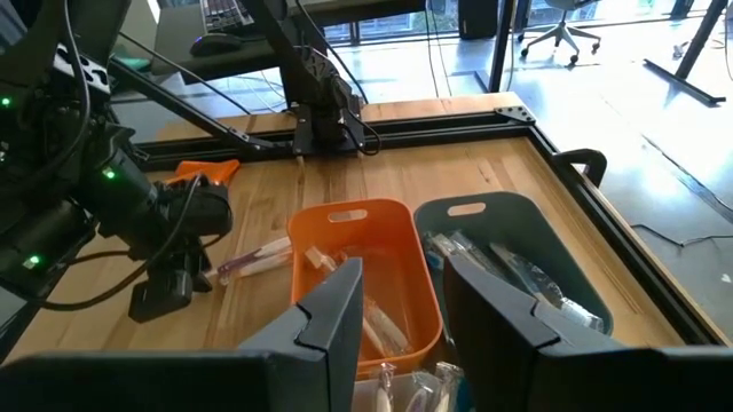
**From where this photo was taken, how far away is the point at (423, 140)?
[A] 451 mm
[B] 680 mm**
B

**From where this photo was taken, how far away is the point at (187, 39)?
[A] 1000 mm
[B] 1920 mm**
A

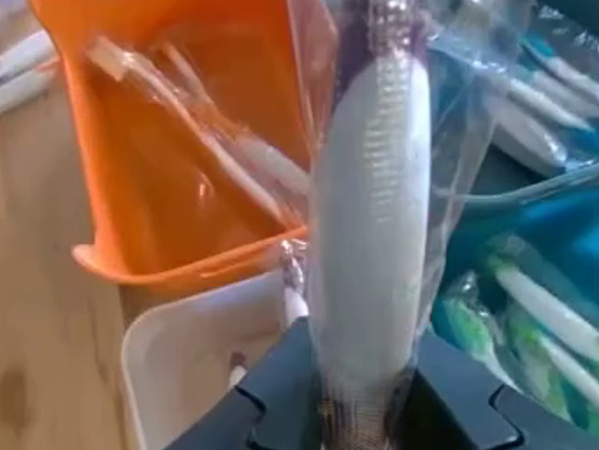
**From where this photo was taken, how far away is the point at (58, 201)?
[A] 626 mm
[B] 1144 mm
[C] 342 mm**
C

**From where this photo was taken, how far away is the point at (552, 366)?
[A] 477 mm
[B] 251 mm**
B

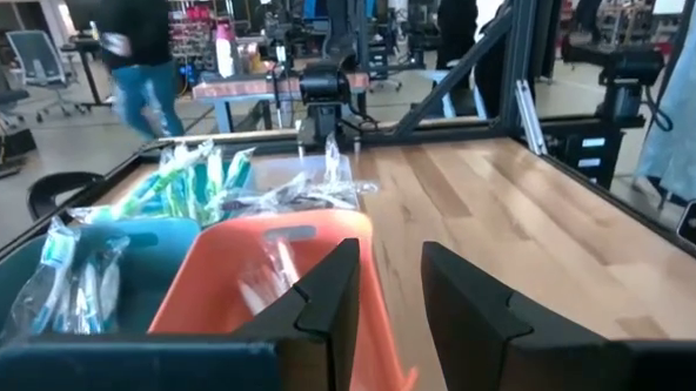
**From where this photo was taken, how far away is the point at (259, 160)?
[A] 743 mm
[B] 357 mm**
A

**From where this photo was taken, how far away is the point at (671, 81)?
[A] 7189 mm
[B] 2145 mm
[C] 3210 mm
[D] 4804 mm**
B

